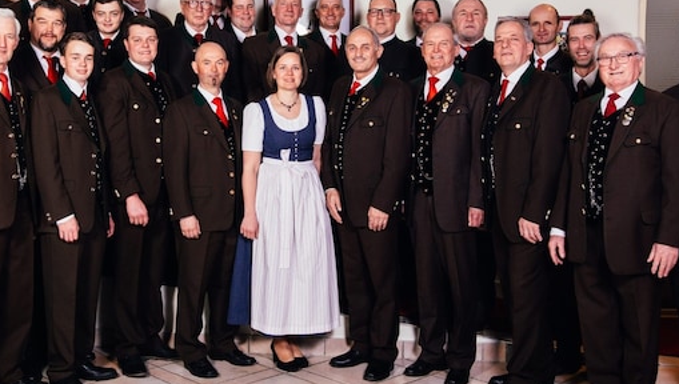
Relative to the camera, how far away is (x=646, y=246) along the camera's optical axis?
126 inches

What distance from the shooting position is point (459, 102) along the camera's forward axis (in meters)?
3.83

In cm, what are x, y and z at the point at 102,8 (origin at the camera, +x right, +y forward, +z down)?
(-122, 433, -95)

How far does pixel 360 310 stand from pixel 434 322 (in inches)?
15.6

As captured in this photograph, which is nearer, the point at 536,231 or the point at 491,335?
the point at 536,231

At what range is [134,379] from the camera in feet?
13.6

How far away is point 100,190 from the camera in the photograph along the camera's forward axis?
12.7ft

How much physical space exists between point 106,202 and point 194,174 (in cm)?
43

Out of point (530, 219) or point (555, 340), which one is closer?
point (530, 219)

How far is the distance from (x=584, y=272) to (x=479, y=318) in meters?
0.90

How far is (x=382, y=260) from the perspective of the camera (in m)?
4.10

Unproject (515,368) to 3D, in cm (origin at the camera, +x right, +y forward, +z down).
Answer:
(79, 373, 79)

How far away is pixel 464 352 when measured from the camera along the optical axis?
13.2 feet

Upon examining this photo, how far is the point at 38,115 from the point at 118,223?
2.24 feet

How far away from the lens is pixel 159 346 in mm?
4453

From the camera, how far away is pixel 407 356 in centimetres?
447

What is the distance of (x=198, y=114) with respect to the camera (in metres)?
4.03

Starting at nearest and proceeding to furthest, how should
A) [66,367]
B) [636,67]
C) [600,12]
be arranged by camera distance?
[636,67] → [66,367] → [600,12]

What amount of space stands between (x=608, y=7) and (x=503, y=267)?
242cm

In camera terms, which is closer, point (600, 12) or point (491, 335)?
point (491, 335)

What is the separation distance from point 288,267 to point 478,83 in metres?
1.27

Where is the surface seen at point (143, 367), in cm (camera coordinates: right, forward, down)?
(-97, 419, 87)

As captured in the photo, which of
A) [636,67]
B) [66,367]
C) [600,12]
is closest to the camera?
[636,67]
